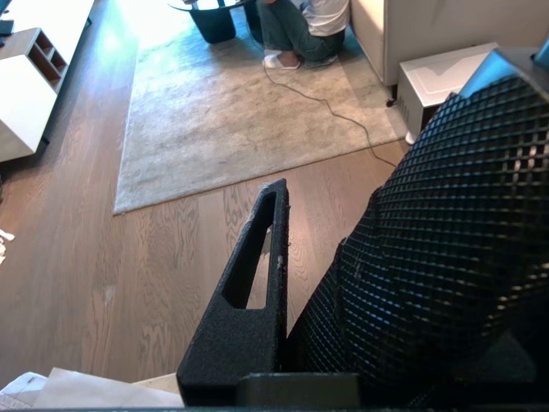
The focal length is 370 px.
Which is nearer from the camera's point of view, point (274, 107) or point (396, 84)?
point (396, 84)

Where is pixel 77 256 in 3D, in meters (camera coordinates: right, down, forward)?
(-1.015, 0.259, 1.958)

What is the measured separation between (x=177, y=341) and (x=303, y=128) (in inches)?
51.27

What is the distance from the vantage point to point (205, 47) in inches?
116.04

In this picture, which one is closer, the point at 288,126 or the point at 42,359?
the point at 42,359

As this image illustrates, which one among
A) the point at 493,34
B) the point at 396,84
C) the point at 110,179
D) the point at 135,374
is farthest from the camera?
the point at 110,179

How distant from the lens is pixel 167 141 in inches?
92.55

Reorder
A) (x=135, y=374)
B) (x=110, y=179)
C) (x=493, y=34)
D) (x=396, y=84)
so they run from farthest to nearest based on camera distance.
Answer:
(x=110, y=179) > (x=396, y=84) > (x=493, y=34) > (x=135, y=374)

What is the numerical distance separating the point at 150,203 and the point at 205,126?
61.9 centimetres

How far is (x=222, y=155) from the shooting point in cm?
215.1

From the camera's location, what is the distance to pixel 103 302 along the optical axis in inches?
68.80

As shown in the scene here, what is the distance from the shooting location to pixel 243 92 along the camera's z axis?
2.470 metres

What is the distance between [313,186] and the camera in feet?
6.057

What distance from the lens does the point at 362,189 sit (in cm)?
175.8

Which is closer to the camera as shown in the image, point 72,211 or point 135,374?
point 135,374

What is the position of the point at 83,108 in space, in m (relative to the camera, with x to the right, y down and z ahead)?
(-1.410, -0.725, 2.819)

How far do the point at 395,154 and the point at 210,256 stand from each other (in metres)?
1.046

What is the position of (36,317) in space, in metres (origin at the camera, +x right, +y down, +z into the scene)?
(-1.116, 0.527, 1.786)

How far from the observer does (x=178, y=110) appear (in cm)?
252.5

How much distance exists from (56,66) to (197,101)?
4.271 ft

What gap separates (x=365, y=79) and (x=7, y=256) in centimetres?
228.1

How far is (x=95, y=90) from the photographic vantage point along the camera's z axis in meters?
2.940

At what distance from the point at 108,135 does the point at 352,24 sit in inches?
68.90
